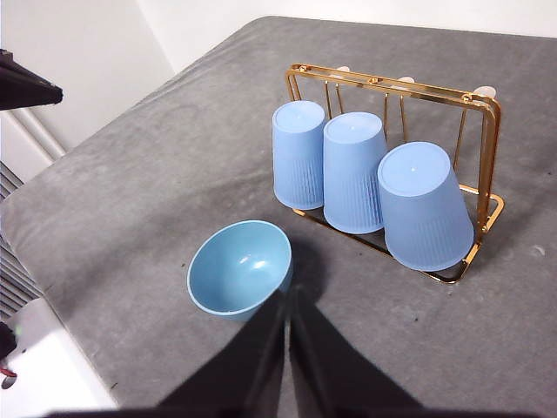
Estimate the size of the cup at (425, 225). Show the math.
True size ≈ 11.9 cm
Edge pixels: (400, 145), (440, 269)
Size in the image = √((440 − 400)² + (269 − 145)²) = 130 px
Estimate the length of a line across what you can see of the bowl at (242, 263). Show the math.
True size ≈ 11.9 cm
Edge pixels: (195, 303), (286, 235)
Size in the image = √((286 − 195)² + (303 − 235)²) = 114 px
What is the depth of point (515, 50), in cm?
61.8
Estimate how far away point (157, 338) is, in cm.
45.8
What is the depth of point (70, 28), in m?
1.325
